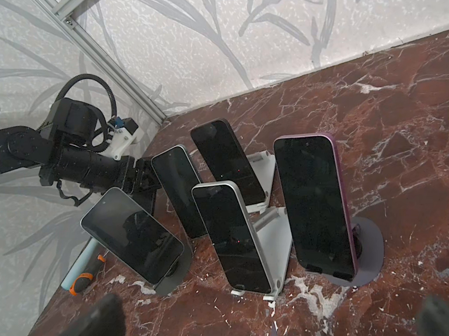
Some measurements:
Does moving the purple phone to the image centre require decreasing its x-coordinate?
yes
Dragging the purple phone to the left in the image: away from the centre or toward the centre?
toward the centre
